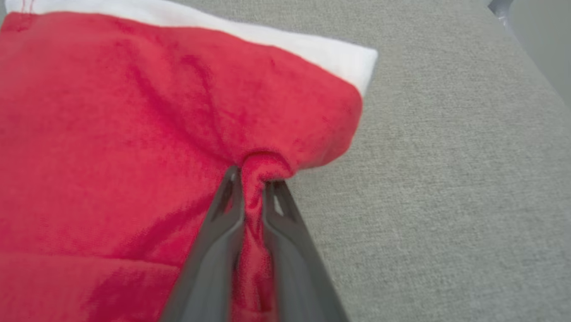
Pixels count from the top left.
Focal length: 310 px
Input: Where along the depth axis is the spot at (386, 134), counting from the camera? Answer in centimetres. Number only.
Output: 17.9
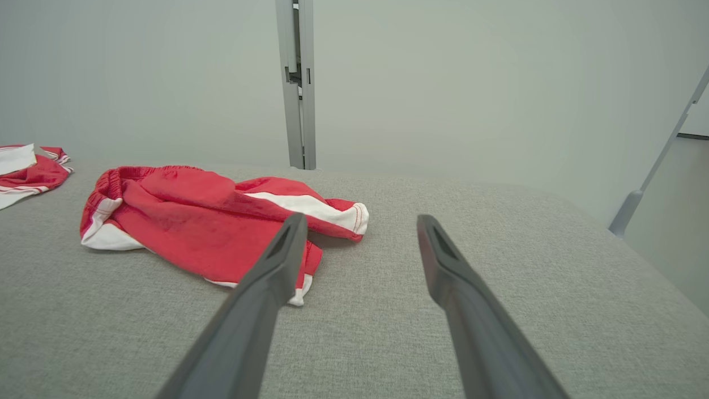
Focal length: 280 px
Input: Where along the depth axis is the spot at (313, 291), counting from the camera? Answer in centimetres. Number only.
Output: 24.7
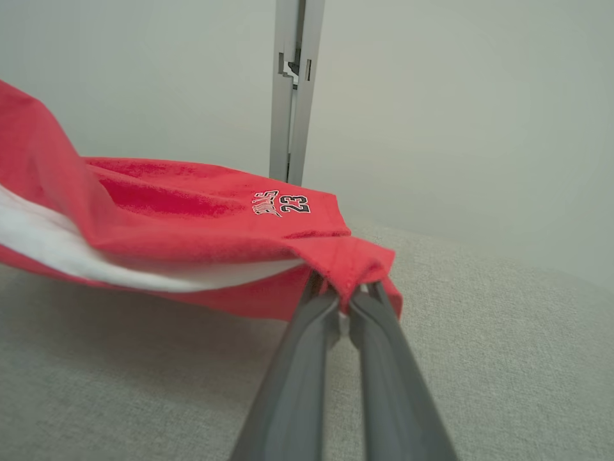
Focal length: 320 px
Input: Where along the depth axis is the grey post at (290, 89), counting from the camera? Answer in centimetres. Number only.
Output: 60.4
